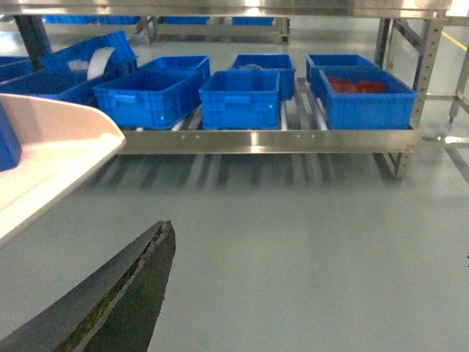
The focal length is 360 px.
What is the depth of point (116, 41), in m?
1.970
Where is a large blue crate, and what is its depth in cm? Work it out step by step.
Pixel: (239, 98)
Edge pixels: (201, 99), (278, 99)
Size in the image = 278 - 201 = 77 px
Actual size: about 31.0 cm
Depth = focal length * actual size / size in the image = 360 * 31.0 / 77 = 144.9 cm
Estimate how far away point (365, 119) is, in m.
1.478
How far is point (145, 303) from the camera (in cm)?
8.3
